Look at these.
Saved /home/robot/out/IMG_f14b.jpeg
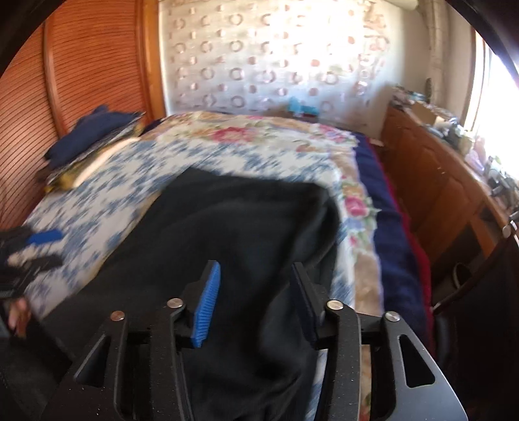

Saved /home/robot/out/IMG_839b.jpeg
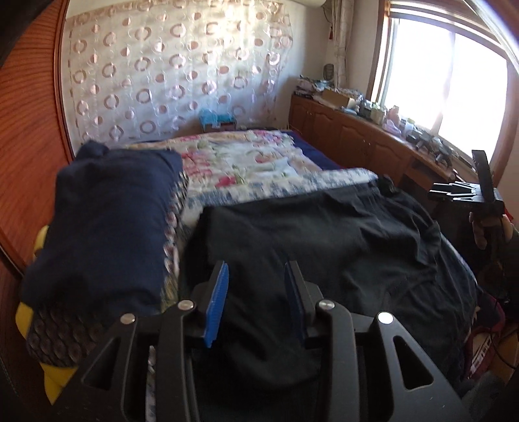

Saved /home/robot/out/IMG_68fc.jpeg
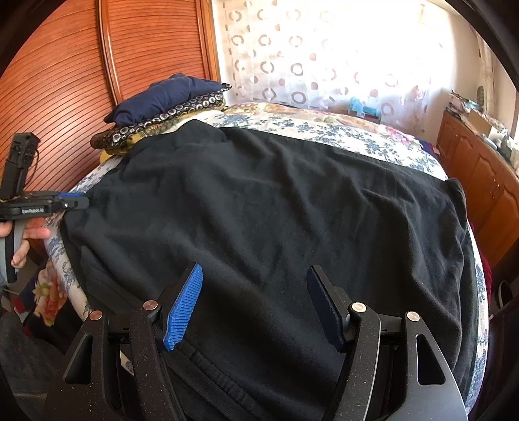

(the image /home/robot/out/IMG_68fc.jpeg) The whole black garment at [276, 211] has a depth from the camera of 18.7 cm.
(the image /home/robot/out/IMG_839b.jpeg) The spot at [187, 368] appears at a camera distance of 4.6 cm.
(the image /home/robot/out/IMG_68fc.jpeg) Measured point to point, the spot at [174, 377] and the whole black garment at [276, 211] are 16.2 cm apart.
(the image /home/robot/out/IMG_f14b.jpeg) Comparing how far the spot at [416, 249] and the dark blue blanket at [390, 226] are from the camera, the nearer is the spot at [416, 249].
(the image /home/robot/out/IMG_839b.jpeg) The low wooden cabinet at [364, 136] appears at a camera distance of 133.9 cm.
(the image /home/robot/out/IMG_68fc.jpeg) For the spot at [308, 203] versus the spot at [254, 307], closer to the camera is the spot at [254, 307].
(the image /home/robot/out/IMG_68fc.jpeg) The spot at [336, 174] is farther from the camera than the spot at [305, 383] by 13.0 cm.
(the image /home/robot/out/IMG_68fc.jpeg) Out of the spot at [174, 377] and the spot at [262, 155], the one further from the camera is the spot at [262, 155].
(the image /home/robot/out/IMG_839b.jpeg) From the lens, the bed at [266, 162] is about 104.4 cm away.
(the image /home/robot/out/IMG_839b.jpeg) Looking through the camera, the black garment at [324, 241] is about 27.5 cm away.
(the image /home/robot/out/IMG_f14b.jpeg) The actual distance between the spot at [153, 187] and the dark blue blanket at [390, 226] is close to 73.4 cm.
